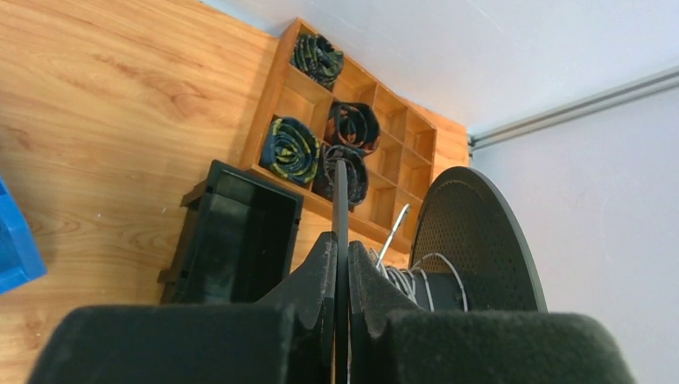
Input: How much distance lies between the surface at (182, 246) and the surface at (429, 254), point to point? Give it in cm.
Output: 28.6 cm.
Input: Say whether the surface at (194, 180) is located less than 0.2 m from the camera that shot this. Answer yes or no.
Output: No.
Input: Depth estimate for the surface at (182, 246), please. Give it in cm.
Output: 40.5 cm.
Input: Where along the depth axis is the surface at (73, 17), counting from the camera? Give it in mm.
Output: 418 mm.
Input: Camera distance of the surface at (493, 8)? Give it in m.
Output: 0.552 m.
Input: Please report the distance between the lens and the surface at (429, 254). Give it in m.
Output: 0.226 m.
